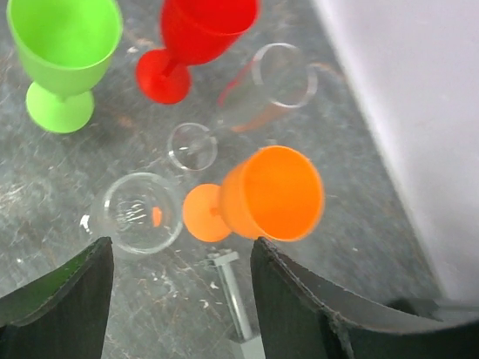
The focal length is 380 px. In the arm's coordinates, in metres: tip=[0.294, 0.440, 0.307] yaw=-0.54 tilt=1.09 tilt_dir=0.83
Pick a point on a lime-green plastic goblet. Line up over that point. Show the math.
Lime-green plastic goblet: at (64, 22)
Where the gripper would land: (91, 257)
Gap right in the picture: about -0.047 m
Gap up in the picture: about 0.205 m
Picture right, in the arm's axes = (cos(yaw), sin(yaw)) = (cos(-0.54), sin(-0.54)) = (0.858, -0.514)
Picture up, in the arm's axes = (-sin(yaw), cos(yaw)) = (0.514, 0.858)
Move = gap right * picture right + gap up * picture up = -0.047 * (0.858, -0.514) + 0.205 * (0.514, 0.858) = (0.065, 0.200) m
Goal = tip + move = (0.294, 0.440) + (0.065, 0.200) = (0.359, 0.640) m
Distance to move = sqrt(0.065^2 + 0.200^2) = 0.210 m
Already lined up (within 0.02 m)? 0.210 >= 0.02, so no
